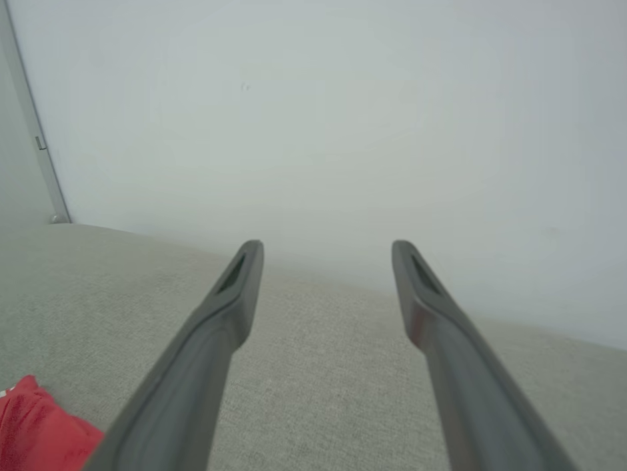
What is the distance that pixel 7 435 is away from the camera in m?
0.23

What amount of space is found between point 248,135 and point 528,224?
0.52 meters

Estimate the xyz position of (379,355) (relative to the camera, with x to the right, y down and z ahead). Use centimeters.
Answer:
(6.8, 12.4, 33.4)

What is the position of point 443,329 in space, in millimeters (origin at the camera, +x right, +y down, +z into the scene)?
(30, 22, 74)

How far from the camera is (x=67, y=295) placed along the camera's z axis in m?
0.41

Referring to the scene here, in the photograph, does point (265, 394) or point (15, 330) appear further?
point (15, 330)

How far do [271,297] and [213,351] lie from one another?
14.11 inches

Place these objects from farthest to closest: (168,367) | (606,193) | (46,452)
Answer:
(606,193) > (46,452) > (168,367)

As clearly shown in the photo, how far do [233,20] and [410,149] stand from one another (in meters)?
0.39

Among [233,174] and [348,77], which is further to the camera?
[233,174]

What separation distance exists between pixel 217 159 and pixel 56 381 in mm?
498

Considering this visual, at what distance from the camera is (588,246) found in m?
0.48

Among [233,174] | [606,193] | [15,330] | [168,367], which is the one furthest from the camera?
[233,174]

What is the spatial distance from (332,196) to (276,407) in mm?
414

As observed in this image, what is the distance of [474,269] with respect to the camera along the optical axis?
0.57 metres

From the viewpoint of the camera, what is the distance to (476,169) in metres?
0.51

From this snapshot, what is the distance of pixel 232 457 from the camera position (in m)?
0.24

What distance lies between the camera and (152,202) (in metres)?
0.83

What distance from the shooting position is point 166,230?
846mm

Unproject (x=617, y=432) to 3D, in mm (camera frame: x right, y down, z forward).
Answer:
(263, 171, 261)

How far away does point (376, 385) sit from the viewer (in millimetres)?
299

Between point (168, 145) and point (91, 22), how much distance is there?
1.004 feet

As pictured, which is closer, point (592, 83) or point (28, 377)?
point (28, 377)
